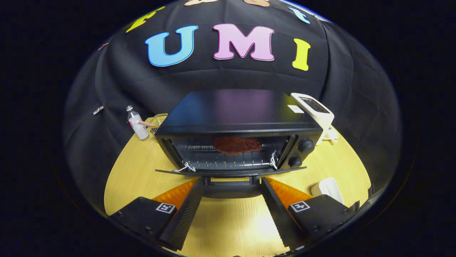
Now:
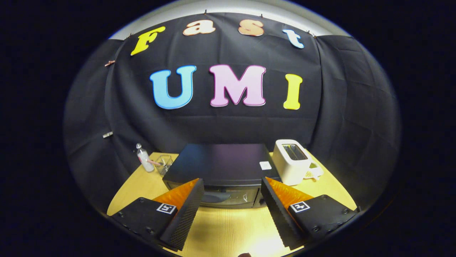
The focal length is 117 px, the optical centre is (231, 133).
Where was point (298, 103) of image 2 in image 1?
[306, 65]
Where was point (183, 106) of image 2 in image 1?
[182, 61]
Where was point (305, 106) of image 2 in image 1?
[314, 70]
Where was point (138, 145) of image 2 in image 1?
[129, 108]
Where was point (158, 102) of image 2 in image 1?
[153, 61]
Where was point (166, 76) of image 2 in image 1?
[163, 37]
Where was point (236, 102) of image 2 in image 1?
[242, 55]
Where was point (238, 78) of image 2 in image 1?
[245, 35]
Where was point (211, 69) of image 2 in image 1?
[214, 27]
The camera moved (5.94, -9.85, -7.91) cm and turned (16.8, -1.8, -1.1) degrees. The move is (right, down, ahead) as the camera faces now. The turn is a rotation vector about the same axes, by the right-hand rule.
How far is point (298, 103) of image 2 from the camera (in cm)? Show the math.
Match in image 1: (306, 65)
Lens distortion: too large to triangulate
Depth by eye ≈ 75.7 cm
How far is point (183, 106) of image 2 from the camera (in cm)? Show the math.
Match in image 1: (182, 61)
Lens distortion: too large to triangulate
Depth by eye ≈ 68.5 cm
